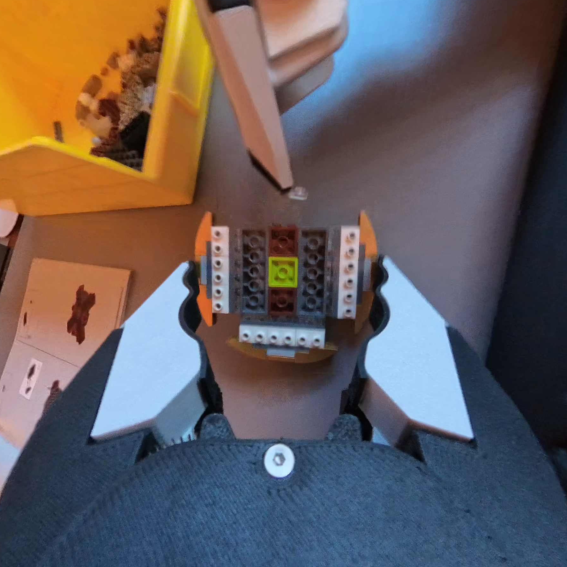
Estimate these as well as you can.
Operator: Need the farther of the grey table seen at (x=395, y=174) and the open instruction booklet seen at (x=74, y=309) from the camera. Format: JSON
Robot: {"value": "open instruction booklet"}
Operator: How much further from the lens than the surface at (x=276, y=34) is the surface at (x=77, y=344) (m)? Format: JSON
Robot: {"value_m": 0.151}
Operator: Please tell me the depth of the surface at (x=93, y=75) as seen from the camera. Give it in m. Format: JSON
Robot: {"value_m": 0.290}
